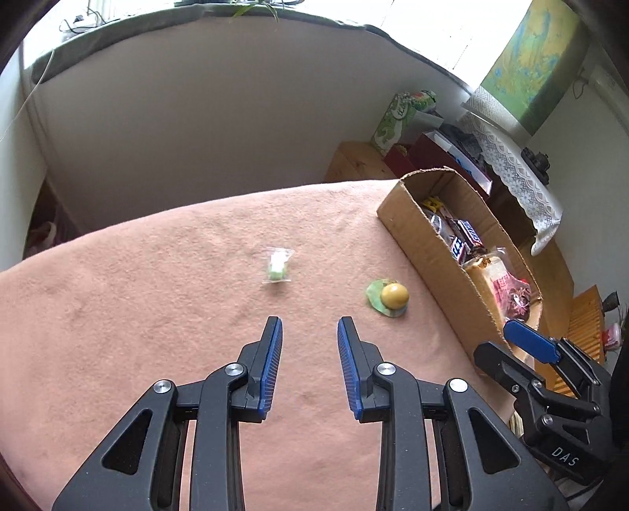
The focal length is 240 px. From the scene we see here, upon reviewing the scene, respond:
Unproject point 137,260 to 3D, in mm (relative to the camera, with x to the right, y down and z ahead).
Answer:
(-163, -1, 187)

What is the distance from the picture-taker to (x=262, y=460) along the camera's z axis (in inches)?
5.46

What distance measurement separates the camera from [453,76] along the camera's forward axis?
2.063ft

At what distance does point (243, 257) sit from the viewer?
221 mm

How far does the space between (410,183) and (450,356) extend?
8.39 inches

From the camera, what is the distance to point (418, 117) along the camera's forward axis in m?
0.677

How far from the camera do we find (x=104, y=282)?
16.6cm

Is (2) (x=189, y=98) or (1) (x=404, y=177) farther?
(2) (x=189, y=98)

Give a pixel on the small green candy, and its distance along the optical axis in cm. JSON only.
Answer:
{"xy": [278, 267], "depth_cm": 21.2}

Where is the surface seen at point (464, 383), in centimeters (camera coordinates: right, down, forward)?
(5.4, 4.2, 6.3)

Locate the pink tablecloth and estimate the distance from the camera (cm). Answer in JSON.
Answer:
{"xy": [157, 315], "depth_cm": 17.2}

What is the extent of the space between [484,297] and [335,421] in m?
0.238

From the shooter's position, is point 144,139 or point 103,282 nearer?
point 103,282

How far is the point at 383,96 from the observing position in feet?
2.209

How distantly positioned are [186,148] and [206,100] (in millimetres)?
157

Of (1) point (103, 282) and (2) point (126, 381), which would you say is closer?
(2) point (126, 381)

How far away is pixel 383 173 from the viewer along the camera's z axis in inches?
31.14

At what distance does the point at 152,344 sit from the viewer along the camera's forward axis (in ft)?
0.523

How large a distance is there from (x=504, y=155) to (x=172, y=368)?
1.325 metres
